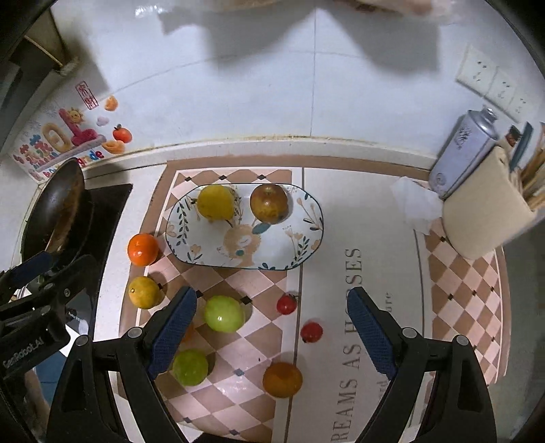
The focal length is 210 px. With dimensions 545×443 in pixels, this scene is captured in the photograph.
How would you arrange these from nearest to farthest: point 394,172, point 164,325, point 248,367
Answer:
point 164,325 → point 248,367 → point 394,172

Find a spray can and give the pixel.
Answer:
[466,150]

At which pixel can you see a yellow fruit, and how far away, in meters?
(216, 201), 0.325 meters

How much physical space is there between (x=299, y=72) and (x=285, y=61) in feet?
0.10

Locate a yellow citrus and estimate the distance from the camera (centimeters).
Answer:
[144,292], 28.3 centimeters

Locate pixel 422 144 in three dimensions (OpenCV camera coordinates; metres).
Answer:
(0.333, -0.191, 0.348)

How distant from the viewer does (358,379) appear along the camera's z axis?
24.4 cm

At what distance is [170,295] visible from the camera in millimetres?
324

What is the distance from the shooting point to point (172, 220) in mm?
358

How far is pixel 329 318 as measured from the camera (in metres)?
0.29

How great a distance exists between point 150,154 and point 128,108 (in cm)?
13.8

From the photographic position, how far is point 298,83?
283mm

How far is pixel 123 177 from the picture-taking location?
465 mm

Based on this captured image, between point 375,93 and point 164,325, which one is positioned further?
point 375,93

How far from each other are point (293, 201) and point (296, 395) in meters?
0.32

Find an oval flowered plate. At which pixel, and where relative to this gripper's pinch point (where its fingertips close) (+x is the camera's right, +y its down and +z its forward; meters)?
(306, 245), offset (0.055, -0.014, 0.200)

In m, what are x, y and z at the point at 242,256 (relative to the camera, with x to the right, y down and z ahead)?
(-0.046, 0.040, 0.334)

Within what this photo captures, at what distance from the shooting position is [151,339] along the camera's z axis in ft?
0.22

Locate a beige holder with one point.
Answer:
(487, 208)

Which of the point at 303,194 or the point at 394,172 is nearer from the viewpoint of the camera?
the point at 303,194

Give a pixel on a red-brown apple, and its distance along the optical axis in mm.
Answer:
(269, 203), 314 mm

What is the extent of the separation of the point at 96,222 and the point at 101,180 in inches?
6.84

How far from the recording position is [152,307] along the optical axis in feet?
0.98
